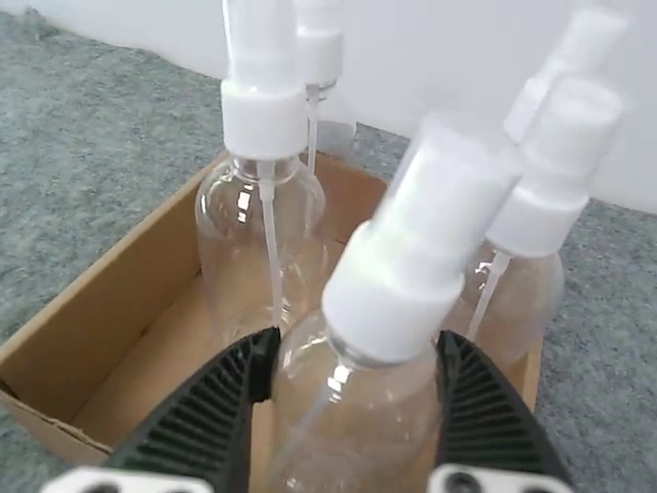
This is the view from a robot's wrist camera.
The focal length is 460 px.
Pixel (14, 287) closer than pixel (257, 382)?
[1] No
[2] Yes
1

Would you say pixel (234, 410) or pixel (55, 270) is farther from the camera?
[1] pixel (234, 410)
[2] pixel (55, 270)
2

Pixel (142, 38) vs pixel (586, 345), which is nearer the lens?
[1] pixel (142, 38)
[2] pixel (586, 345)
2

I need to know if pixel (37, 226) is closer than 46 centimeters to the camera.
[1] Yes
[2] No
1

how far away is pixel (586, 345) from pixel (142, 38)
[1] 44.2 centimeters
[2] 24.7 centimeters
1

